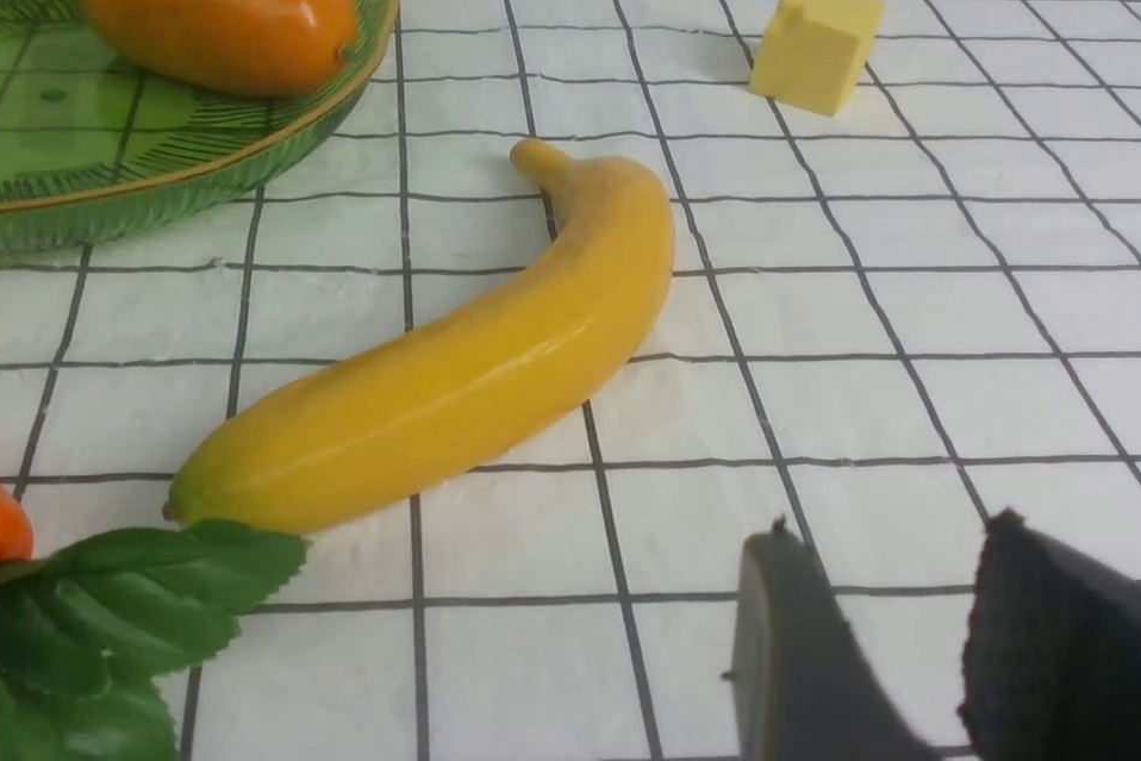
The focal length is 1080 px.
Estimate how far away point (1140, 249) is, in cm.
36.2
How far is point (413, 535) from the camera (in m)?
0.265
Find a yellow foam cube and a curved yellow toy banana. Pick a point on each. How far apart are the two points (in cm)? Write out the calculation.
Yellow foam cube: at (817, 36), depth ≈ 40.0 cm
Curved yellow toy banana: at (426, 405), depth ≈ 25.2 cm
Gap in the image plane ≈ 18.9 cm
Depth gap = 40.0 − 25.2 = 14.8 cm
Distance = √(gap in the image plane² + depth gap²) = √(18.9² + 14.8²) = 24.0 cm
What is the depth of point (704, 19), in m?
0.471
